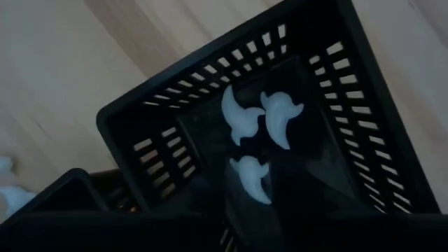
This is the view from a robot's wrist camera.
[request] How far to the left or right of where the gripper is pointing is the small white ghost at pixel 282,110?
[reply] 0.021 m right
[request] How much reach is still needed along the approach axis to get level with the small white ghost at pixel 282,110?
[reply] 0.025 m
[request] Give the vertical distance between the gripper's pointing direction and the small white ghost at pixel 282,110 in the hand-mounted camera view.
[reply] 0.020 m up
